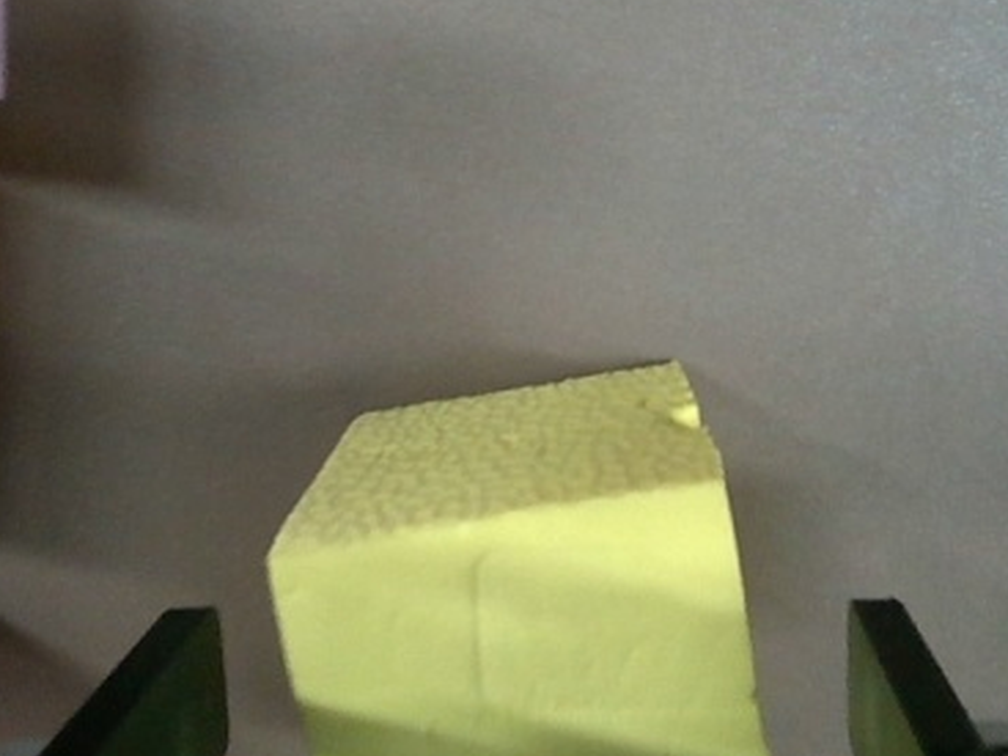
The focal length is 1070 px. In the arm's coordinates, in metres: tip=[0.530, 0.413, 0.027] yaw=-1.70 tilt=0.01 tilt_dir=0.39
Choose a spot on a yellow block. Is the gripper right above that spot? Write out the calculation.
Yellow block: pixel (520, 641)
Spot straight below the gripper: (537, 617)
Error right in the image: about 0.000 m
Error up in the image: about 0.010 m, ignoring height (the point only appears below the landing spot because of the viewpoint)
Image right, in the arm's axes = (cos(yaw), sin(yaw)) = (cos(-1.70), sin(-1.70)) = (-0.129, -0.992)
Image up, in the arm's axes = (-sin(yaw), cos(yaw)) = (0.992, -0.129)
Move = error right * image right + error up * image up = 0.000 * (-0.129, -0.992) + 0.010 * (0.992, -0.129) = (0.010, -0.001) m
New position = tip + move = (0.530, 0.413) + (0.010, -0.001) = (0.540, 0.412) m
Length of the move = sqrt(0.010^2 + (-0.001)^2) = 0.010 m
Lined up (within 0.02 m)? 0.010 < 0.02, so yes
